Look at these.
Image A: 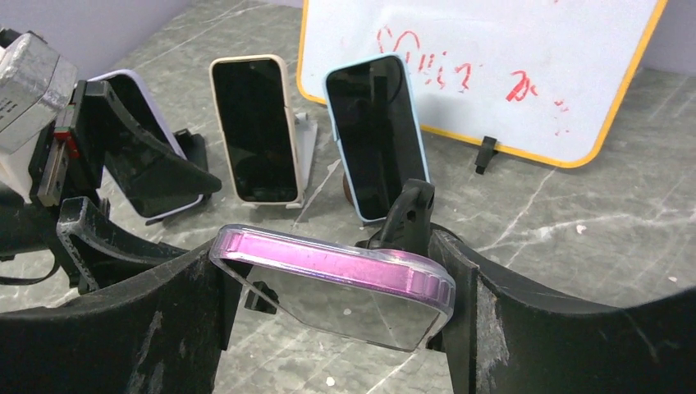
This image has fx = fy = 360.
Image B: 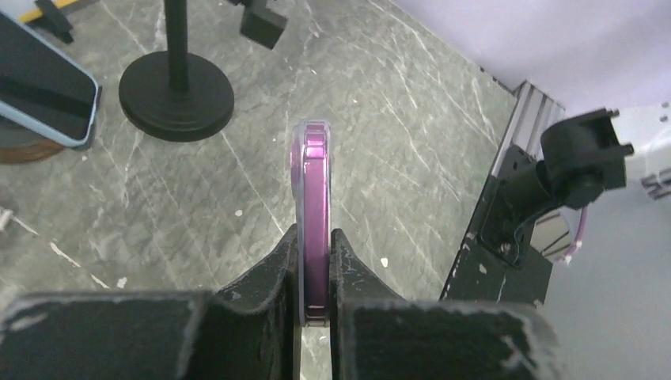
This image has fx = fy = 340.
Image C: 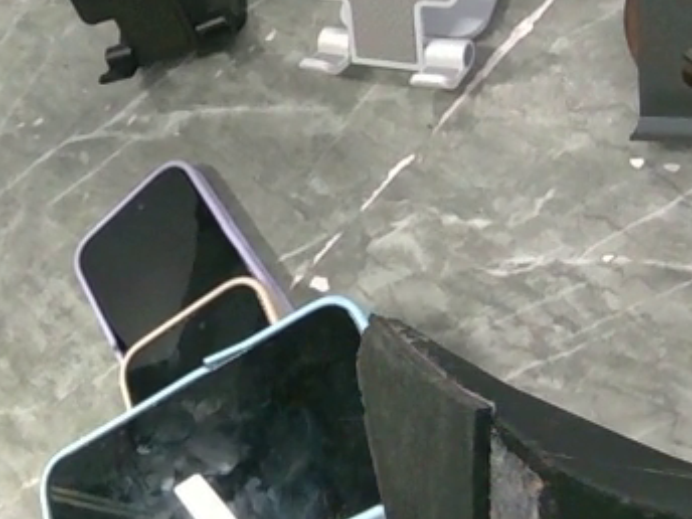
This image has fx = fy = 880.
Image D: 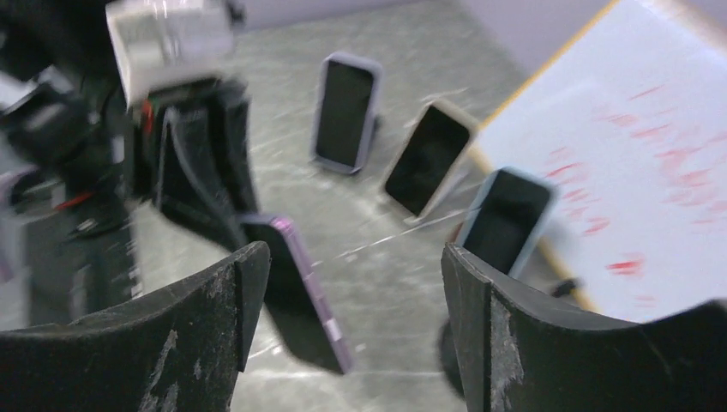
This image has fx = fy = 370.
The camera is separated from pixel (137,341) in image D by 6.4 centimeters.
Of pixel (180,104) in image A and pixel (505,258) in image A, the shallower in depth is pixel (505,258) in image A.
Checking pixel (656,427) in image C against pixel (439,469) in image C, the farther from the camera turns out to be pixel (656,427) in image C.
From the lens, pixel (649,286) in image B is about 50.0 centimeters away.
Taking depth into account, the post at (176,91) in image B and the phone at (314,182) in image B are 30.6 centimeters apart.
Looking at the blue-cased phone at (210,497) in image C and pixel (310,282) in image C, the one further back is pixel (310,282) in image C.
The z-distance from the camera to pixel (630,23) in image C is 33.4 centimeters.
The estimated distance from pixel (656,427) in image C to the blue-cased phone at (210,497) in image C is 14.4 centimeters.
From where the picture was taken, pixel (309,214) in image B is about 10.7 centimeters away.
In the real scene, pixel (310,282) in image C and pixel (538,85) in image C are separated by 11.4 centimeters, point to point.
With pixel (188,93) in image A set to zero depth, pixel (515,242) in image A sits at -21.6 centimeters.
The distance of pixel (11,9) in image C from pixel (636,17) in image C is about 36.6 centimeters.
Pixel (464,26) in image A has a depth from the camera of 35.3 centimeters.
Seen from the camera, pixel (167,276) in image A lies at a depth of 9.4 centimeters.
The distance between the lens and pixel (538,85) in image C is 34.9 centimeters.
